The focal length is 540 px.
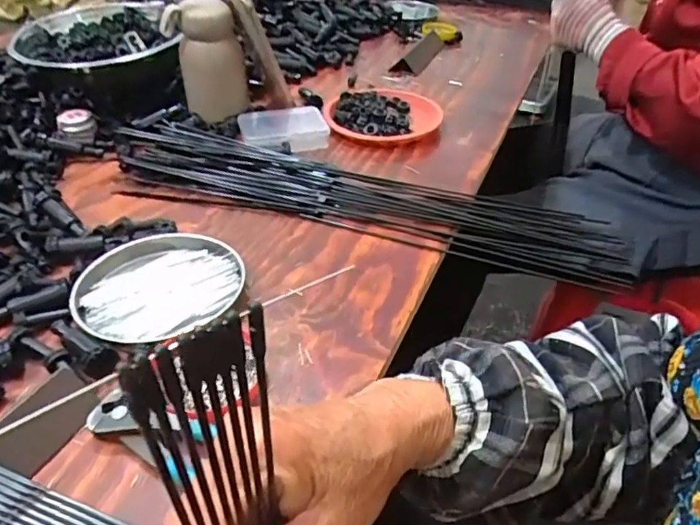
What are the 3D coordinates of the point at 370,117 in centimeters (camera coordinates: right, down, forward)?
(2.7, -18.9, 71.2)

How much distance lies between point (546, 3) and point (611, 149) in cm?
46.0

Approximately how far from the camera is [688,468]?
0.28 metres

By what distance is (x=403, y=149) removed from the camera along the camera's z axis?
2.266 ft

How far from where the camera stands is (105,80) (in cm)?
68.3

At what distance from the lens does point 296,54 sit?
35.45 inches

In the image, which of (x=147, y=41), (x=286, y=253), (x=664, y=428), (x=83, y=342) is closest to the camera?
(x=664, y=428)

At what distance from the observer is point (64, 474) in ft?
1.12

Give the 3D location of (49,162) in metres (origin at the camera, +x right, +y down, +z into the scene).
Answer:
(-0.331, -0.110, 0.617)

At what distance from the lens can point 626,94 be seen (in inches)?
28.91

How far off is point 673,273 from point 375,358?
0.66m

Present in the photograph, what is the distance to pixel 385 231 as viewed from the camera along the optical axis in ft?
1.80

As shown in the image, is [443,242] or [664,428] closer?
[664,428]

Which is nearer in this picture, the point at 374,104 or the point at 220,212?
the point at 220,212

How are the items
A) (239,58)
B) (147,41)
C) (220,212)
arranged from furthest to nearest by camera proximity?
1. (147,41)
2. (239,58)
3. (220,212)

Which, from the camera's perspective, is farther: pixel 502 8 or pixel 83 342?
pixel 502 8

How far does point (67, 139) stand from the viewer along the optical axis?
658 mm

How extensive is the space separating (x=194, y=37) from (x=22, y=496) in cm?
54.6

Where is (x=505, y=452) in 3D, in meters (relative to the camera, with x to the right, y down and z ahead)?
(0.076, 0.093, 0.258)

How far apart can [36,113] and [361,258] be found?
463mm

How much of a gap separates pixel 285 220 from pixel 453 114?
36.3 cm

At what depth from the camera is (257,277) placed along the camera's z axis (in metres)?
0.49

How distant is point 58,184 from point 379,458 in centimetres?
53.6
